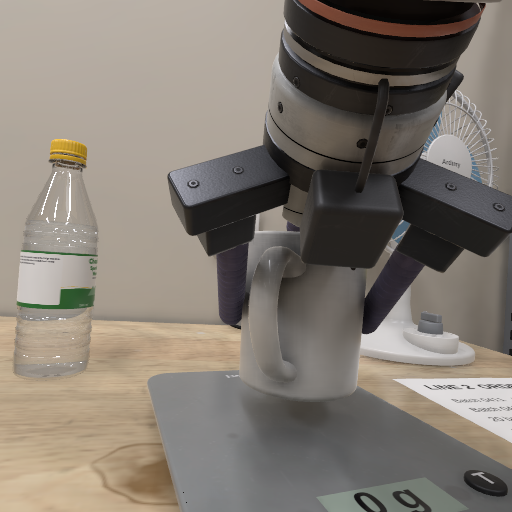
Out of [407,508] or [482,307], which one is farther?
[482,307]

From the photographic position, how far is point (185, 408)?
9.61 inches

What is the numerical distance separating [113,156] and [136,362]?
0.398 meters

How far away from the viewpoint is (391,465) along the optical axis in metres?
0.190

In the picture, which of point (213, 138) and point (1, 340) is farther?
point (213, 138)

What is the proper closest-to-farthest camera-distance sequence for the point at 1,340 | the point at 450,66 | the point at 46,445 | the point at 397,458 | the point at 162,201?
1. the point at 450,66
2. the point at 397,458
3. the point at 46,445
4. the point at 1,340
5. the point at 162,201

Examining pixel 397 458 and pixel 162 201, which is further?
pixel 162 201

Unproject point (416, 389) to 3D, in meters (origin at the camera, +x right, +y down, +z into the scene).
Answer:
(0.160, 0.133, 0.375)

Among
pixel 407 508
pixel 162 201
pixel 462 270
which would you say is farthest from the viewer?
pixel 462 270

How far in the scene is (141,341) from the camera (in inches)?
19.73

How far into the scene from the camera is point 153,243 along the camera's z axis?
663 millimetres

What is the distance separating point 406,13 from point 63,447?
263 millimetres

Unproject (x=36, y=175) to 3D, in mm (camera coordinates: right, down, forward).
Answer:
(-368, -135, 629)

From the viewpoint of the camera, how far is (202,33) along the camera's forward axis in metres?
0.679

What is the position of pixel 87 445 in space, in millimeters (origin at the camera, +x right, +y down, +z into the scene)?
(-100, 113, 224)

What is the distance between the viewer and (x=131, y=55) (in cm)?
65.7

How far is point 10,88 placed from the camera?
62.3cm

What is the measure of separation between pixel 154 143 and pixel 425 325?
526 millimetres

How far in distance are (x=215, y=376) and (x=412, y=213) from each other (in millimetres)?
219

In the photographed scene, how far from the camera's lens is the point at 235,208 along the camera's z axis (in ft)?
0.506

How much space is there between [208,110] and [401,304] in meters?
0.468

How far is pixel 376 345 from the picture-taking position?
49.8cm

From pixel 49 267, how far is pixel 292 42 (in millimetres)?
288
